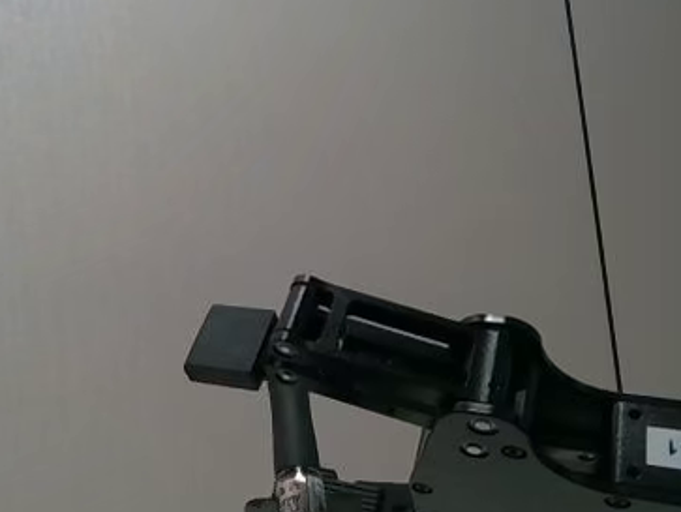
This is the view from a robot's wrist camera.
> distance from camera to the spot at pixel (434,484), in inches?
6.4 in
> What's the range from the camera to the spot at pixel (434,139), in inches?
18.5 in
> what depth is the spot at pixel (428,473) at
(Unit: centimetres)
15.8 cm
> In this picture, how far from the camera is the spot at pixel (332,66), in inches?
17.5 in
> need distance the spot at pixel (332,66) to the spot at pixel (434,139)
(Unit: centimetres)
7.9 cm
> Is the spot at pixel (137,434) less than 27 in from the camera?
Yes
